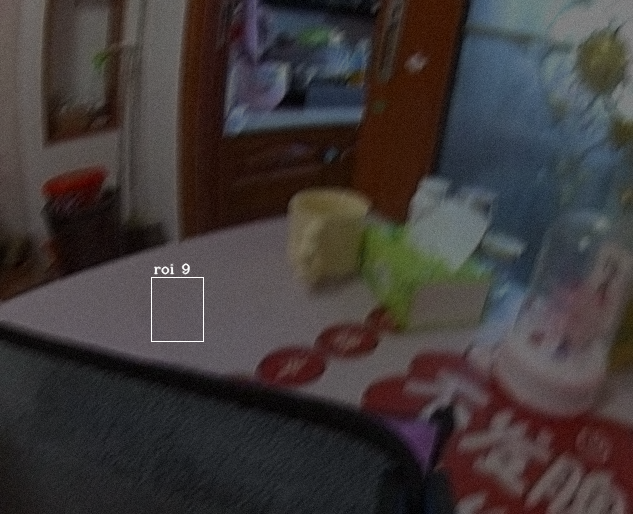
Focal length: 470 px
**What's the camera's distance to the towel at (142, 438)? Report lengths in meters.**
approx. 0.140m

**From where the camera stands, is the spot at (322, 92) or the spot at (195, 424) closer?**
the spot at (195, 424)

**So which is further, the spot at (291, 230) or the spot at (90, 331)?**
the spot at (291, 230)

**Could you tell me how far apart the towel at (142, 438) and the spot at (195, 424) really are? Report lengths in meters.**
approx. 0.022m

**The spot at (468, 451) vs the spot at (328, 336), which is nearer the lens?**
the spot at (468, 451)

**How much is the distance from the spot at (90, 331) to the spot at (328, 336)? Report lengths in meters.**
approx. 0.251m

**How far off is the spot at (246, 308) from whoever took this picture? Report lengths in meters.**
approx. 0.493m

